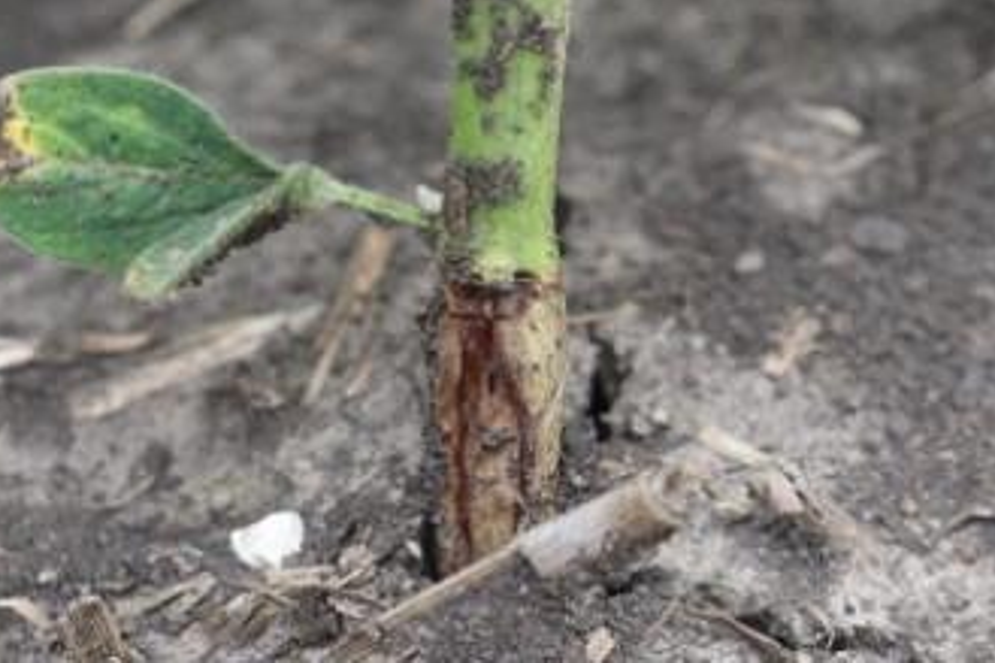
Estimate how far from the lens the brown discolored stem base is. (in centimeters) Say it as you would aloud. Twenty-three centimetres.
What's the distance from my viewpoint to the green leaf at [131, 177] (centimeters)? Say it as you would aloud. Twenty-two centimetres.
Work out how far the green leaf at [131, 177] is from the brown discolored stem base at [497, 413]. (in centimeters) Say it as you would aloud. Three centimetres.
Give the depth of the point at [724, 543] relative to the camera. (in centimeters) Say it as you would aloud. Twenty-four centimetres.
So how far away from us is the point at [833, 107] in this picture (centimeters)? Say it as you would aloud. Twenty-eight centimetres.
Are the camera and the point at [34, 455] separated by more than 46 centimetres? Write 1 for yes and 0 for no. 0
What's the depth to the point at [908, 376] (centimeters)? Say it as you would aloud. Twenty-five centimetres.
